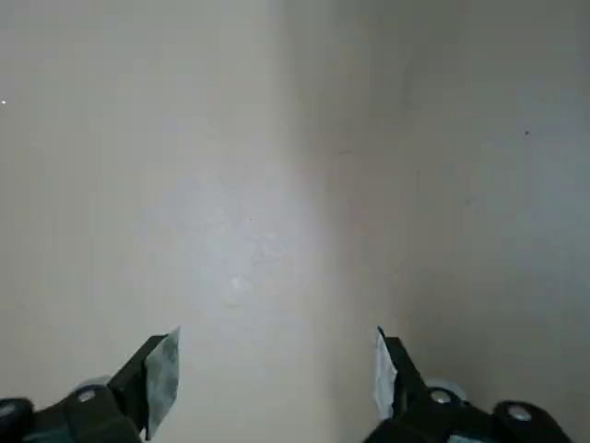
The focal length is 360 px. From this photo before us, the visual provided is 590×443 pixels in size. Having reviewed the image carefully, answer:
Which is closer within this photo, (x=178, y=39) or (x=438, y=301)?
(x=178, y=39)

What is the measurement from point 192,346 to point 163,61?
0.330m

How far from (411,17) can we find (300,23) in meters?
0.109

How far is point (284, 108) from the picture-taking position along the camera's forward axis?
0.371 m

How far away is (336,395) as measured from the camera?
0.456 metres

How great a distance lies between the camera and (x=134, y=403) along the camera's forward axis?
0.109 meters

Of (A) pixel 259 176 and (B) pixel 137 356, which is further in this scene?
(A) pixel 259 176

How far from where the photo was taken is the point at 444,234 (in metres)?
0.397

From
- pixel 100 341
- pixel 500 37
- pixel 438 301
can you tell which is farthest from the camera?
pixel 100 341

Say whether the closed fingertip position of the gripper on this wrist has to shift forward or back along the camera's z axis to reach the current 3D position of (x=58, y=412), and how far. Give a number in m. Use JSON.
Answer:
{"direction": "back", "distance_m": 0.060}

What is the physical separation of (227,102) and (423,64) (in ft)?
0.665

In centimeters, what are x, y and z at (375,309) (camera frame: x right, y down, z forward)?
(9.4, 9.8, 42.3)

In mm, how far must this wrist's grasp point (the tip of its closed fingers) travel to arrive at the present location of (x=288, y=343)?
299

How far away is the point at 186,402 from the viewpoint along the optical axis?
0.469m

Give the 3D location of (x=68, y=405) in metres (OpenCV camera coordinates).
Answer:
(-0.060, 0.047, 0.094)

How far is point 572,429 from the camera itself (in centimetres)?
45.2

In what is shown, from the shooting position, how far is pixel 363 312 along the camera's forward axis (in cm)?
42.5

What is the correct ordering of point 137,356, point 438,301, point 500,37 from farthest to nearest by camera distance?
point 438,301 > point 500,37 > point 137,356

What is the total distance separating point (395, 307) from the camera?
0.422 m

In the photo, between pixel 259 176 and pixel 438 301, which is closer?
pixel 259 176

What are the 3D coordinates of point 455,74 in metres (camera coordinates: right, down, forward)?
(0.160, -0.153, 0.356)

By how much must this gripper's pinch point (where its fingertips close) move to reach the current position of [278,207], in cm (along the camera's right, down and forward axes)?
(-1.1, -7.2, 24.2)

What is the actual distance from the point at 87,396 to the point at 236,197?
311mm

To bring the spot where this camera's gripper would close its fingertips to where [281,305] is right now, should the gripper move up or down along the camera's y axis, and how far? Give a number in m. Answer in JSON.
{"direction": "down", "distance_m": 0.044}

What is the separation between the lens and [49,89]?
14.79 inches

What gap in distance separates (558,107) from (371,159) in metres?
0.193

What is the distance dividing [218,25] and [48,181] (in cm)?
25.7
